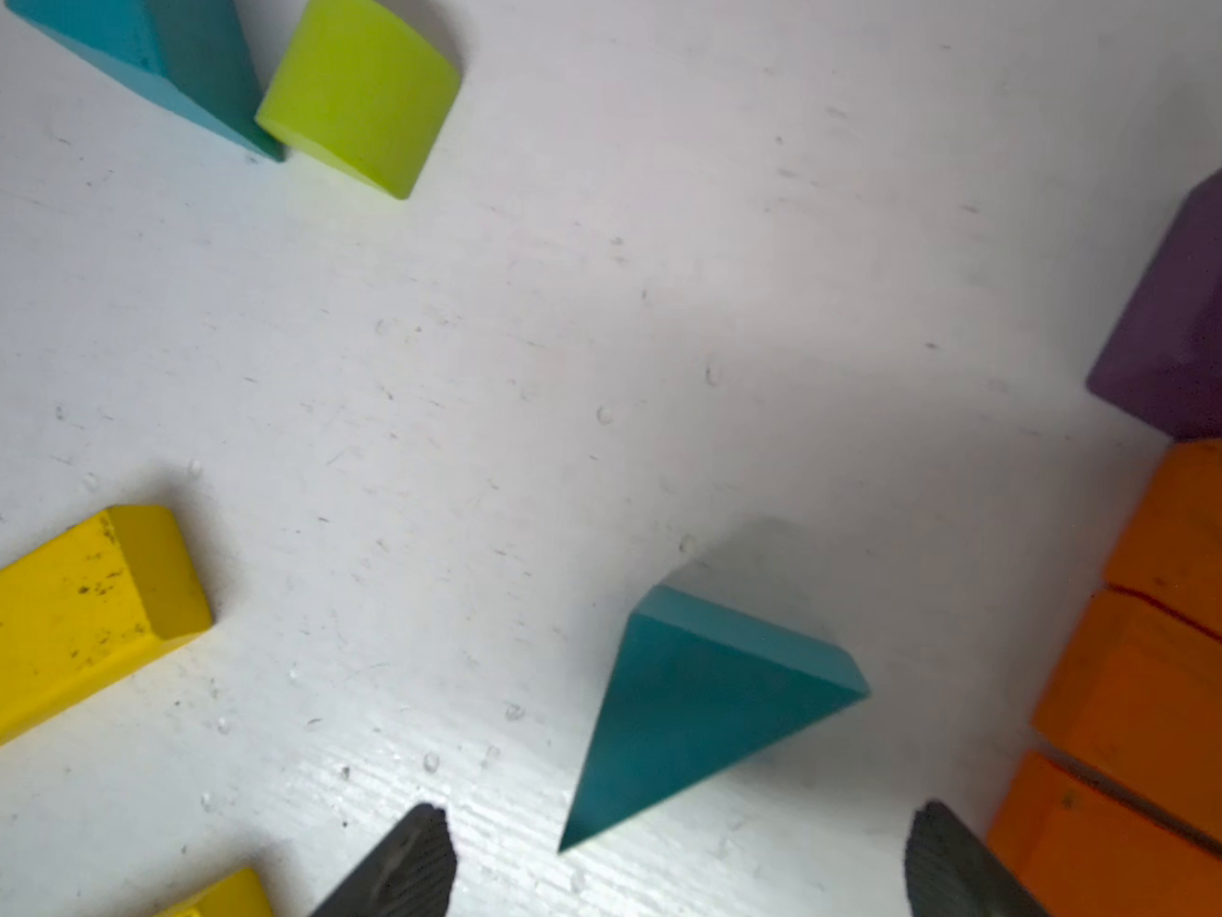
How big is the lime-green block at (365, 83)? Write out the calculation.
Physical span ≈ 3.1 cm
Edge pixels: (327, 162), (398, 17)
Apparent span = sqrt((398 - 327)^2 + (162 - 17)^2) = 161 px
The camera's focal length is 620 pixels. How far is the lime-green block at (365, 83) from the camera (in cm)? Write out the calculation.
Depth = focal length * physical span / apparent span = 620 * 3.1 / 161 = 11.9 cm
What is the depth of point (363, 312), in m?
0.139
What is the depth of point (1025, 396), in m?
0.126
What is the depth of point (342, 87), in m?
0.125
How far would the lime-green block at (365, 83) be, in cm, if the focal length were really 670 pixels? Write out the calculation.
Depth = focal length * physical span / apparent span = 670 * 3.1 / 161 = 12.9 cm
